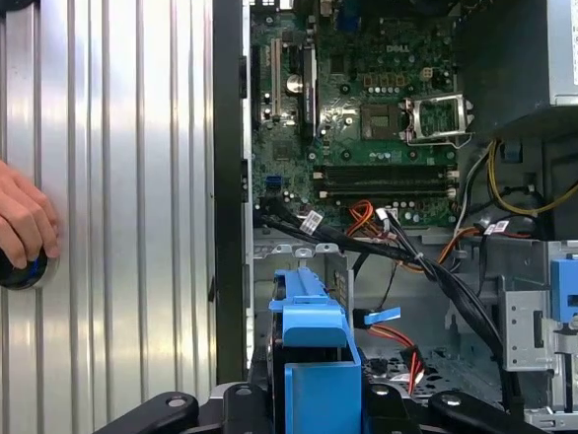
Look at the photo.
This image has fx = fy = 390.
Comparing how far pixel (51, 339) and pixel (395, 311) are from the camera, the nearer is pixel (395, 311).
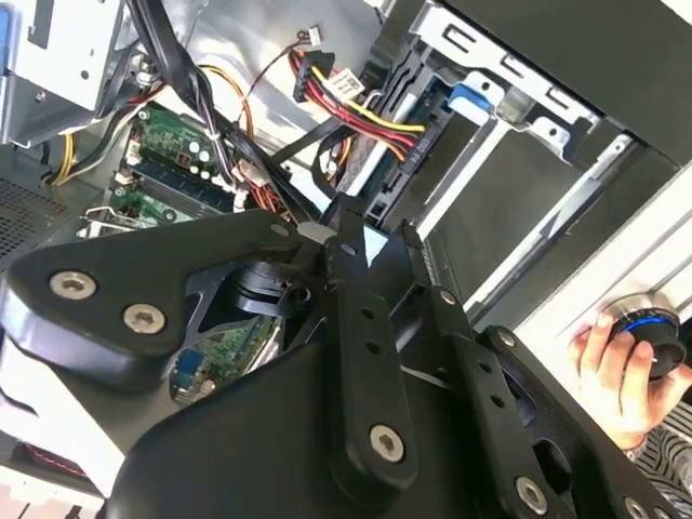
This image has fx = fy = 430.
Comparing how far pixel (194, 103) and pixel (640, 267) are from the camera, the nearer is pixel (194, 103).
